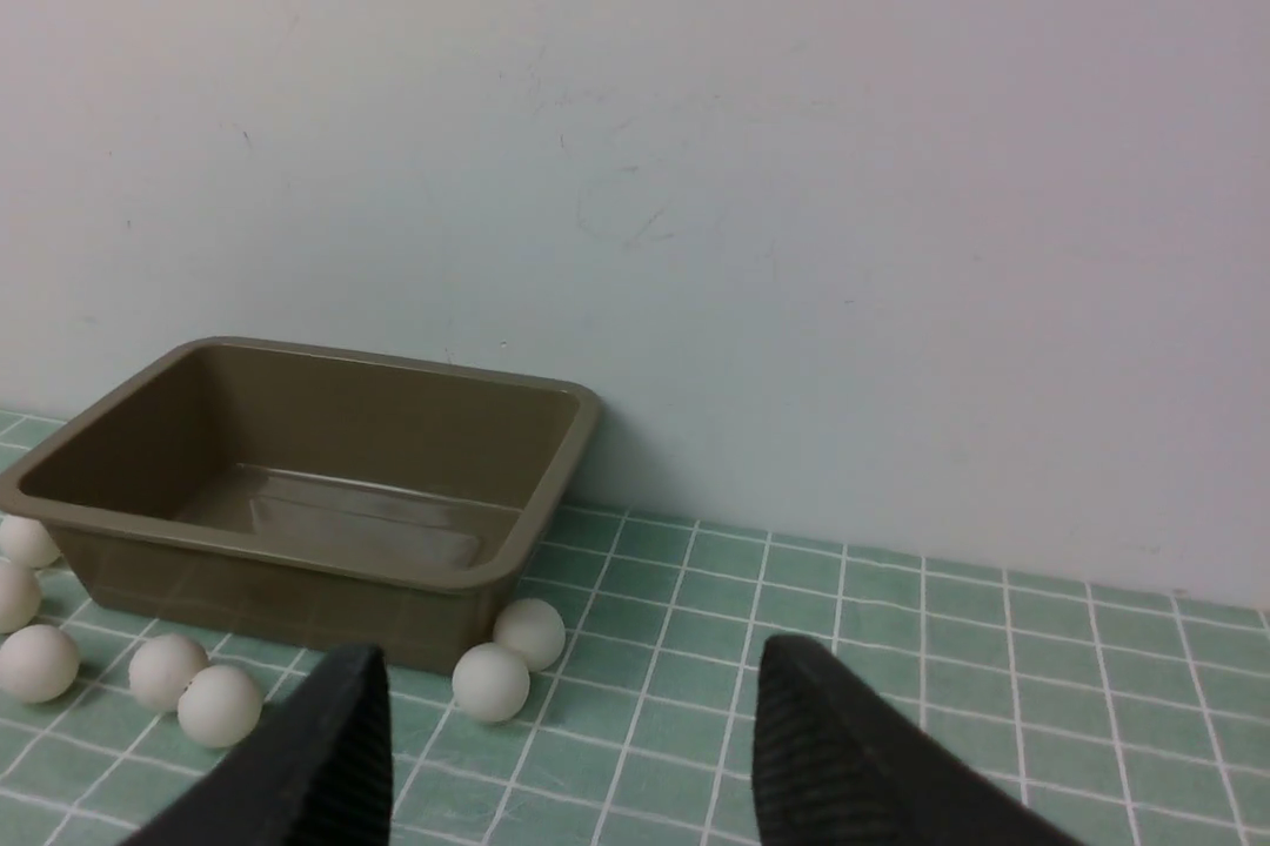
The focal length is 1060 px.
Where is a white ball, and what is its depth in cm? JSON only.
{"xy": [488, 679], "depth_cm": 55.4}
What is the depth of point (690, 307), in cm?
65.9
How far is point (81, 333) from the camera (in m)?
0.797
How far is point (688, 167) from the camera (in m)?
0.617
